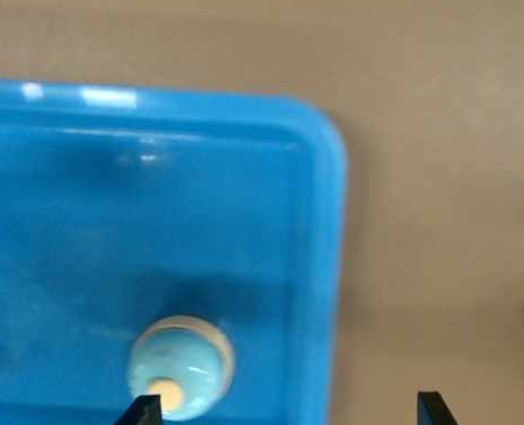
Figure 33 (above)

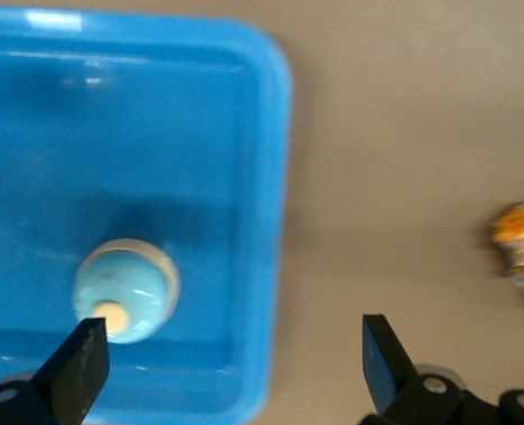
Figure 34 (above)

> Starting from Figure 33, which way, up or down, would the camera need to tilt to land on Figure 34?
Down
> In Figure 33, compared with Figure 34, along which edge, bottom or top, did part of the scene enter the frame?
Top
